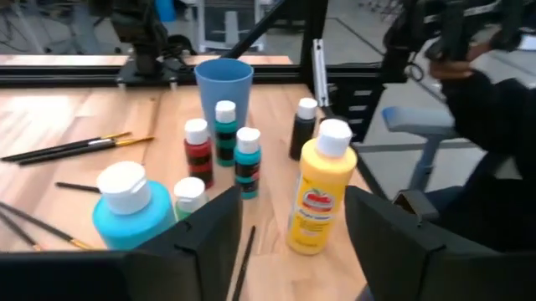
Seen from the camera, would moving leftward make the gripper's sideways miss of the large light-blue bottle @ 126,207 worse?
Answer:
no
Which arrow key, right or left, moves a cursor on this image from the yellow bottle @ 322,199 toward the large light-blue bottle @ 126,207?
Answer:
left
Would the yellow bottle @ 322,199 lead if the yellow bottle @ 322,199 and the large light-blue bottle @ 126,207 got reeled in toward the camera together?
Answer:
no
